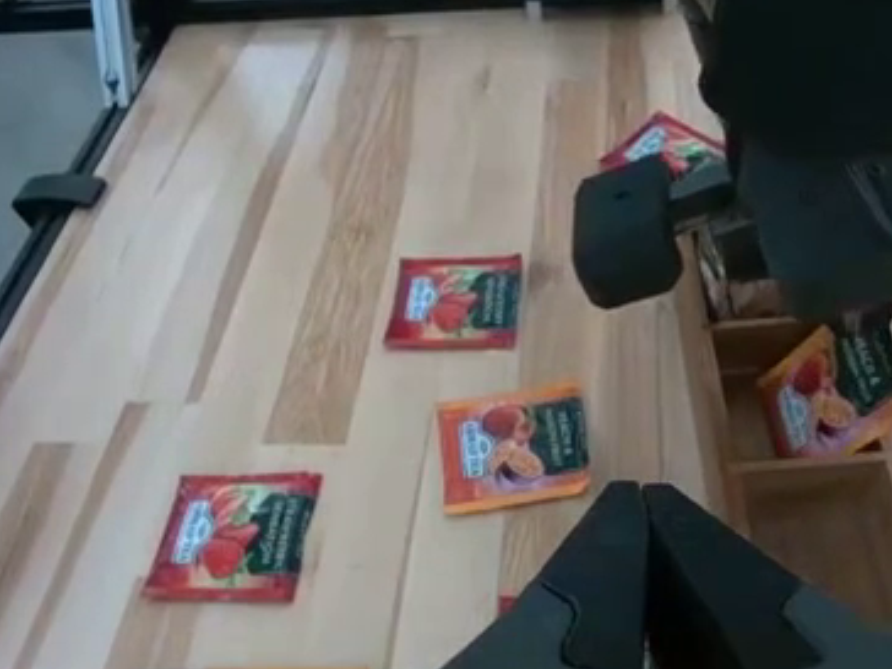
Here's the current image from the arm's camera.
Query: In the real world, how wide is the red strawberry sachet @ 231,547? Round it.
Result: 7 centimetres
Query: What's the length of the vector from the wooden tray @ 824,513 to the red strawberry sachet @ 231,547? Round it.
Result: 28 centimetres
